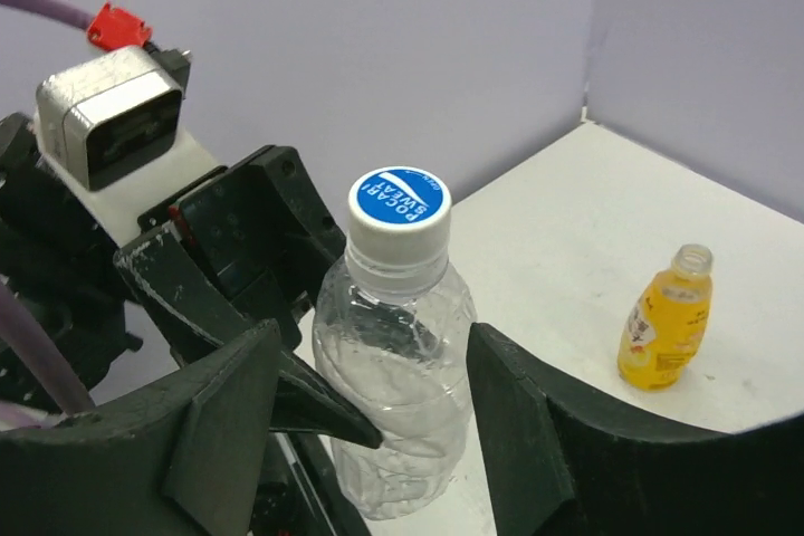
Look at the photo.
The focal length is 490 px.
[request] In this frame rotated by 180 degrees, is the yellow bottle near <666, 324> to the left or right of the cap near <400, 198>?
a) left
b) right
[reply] a
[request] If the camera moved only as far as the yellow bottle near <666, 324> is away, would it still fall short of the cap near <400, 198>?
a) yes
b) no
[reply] b
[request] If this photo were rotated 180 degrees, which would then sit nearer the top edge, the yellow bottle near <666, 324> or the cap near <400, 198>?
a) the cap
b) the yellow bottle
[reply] b
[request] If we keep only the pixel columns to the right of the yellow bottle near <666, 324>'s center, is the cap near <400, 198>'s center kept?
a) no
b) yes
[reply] a
